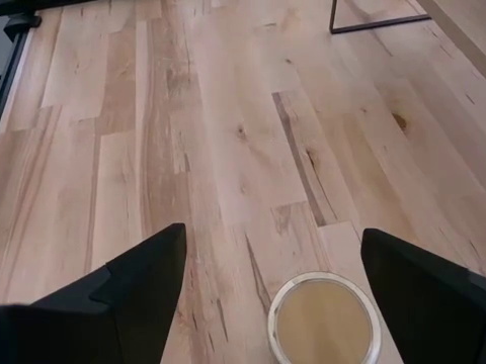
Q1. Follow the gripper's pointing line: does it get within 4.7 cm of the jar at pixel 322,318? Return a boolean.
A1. false

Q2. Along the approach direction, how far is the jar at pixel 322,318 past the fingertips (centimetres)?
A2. 4.1 cm

